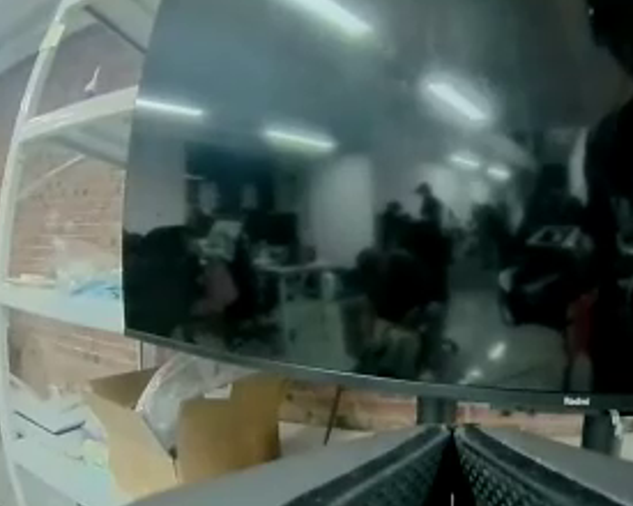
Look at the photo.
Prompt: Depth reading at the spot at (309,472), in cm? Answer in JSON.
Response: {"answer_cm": 7.9}

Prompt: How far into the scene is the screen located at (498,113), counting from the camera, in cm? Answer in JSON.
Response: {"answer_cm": 26.0}

